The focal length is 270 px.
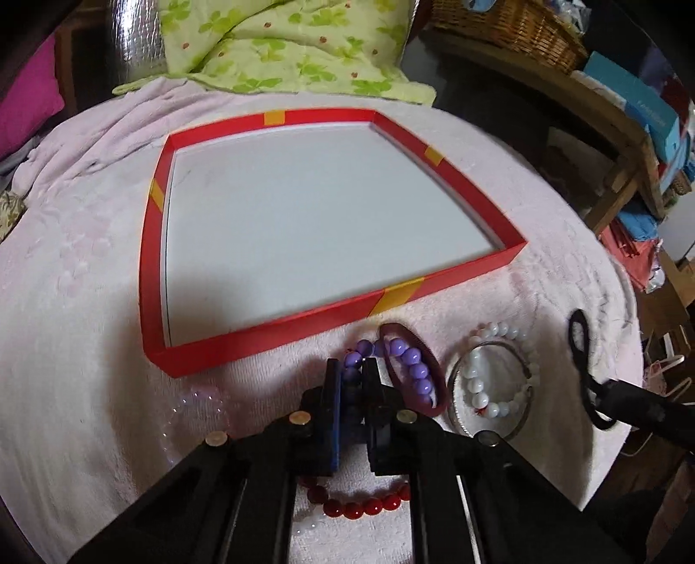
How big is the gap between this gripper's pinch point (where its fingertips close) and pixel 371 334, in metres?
0.026

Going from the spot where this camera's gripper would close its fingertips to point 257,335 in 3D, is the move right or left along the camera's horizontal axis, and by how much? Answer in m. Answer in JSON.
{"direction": "left", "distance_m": 0.040}

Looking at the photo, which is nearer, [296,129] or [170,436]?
[170,436]

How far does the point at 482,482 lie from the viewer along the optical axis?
0.050 metres

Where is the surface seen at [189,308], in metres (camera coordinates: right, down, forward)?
(-0.090, 0.006, 0.134)

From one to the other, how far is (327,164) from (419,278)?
163 mm

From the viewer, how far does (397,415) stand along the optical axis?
7.9 cm

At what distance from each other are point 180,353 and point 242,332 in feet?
0.099

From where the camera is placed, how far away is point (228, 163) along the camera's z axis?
217mm

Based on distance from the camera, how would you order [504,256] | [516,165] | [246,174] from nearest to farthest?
[504,256] < [246,174] < [516,165]

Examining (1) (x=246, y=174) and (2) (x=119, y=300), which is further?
(1) (x=246, y=174)

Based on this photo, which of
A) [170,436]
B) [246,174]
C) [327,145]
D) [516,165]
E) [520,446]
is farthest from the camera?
[516,165]

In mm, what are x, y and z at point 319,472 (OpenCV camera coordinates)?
(-8, 50, 64)

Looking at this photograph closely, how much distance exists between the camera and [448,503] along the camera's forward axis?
1.74 inches

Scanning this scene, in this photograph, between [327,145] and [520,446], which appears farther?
[327,145]

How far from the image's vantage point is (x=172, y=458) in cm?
9.3

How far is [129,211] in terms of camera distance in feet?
0.579

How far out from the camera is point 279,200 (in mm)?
193

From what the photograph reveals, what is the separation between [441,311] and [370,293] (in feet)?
0.207

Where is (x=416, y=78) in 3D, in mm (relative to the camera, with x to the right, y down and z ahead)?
(261, -825, 721)

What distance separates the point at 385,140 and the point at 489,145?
0.990 feet

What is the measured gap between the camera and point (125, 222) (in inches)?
6.67

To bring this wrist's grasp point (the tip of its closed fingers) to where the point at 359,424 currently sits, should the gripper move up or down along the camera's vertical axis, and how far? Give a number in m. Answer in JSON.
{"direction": "down", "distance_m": 0.020}

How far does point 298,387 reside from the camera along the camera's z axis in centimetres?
12.7

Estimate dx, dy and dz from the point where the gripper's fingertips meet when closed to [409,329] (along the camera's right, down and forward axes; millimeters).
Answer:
(36, -17, 19)

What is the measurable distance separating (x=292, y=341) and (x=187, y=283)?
0.248ft

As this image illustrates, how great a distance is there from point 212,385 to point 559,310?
277 mm
